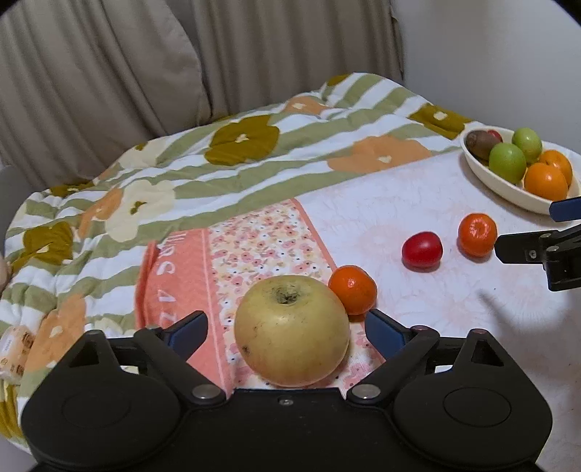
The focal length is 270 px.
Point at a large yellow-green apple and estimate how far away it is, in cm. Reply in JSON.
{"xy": [291, 325], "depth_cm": 14.0}
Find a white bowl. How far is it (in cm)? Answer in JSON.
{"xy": [515, 194], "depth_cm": 20.9}
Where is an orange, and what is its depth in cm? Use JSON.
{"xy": [352, 284], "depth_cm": 18.2}
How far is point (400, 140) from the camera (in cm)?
68.4
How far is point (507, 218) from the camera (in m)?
0.225
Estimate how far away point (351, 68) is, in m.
1.163
